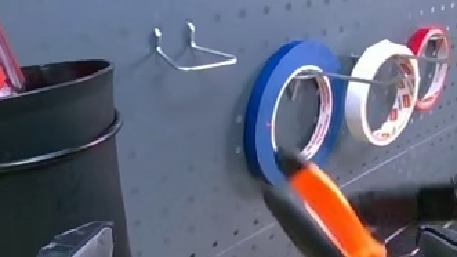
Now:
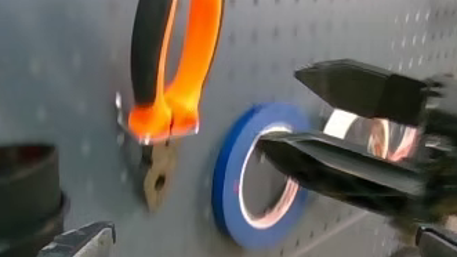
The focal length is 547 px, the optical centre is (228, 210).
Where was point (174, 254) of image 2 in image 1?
[206, 189]
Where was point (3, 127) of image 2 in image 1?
[48, 51]
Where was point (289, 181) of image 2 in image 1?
[320, 120]
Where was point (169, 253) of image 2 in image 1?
[201, 187]
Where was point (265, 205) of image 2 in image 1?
[296, 145]
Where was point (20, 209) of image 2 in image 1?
[81, 115]
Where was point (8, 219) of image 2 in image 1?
[71, 123]
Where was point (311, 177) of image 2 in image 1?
moved
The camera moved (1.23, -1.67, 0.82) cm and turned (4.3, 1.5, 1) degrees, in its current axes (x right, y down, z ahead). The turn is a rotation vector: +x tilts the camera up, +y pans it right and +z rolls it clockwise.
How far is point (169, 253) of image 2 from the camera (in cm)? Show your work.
In image 1: (201, 187)
Lens distortion: small
Without the rotation = (201, 187) rotated by (-4.3, -1.5, -1) degrees = (187, 229)
Parallax in y = 229 - 253 = -24 px
Pixels from centre = 229 - 210 = 19 px
Depth = (focal length * move down - pixels from centre * move ahead) / parallax = (547 * (-1.67) - 19 * 0.82) / (-24) = (-913.49 - 15.58) / (-24) = -929.07 / (-24) = 38.7 cm
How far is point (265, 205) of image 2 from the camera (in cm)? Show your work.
In image 1: (296, 145)
Lens distortion: small
Without the rotation = (296, 145) rotated by (-4.3, -1.5, -1) degrees = (280, 185)
Parallax in y = 185 - 205 = -20 px
Pixels from centre = 185 - 210 = -25 px
Depth = (focal length * move down - pixels from centre * move ahead) / parallax = (547 * (-1.67) - (-25) * 0.82) / (-20) = (-913.49 - (-20.5)) / (-20) = -892.99 / (-20) = 44.6 cm
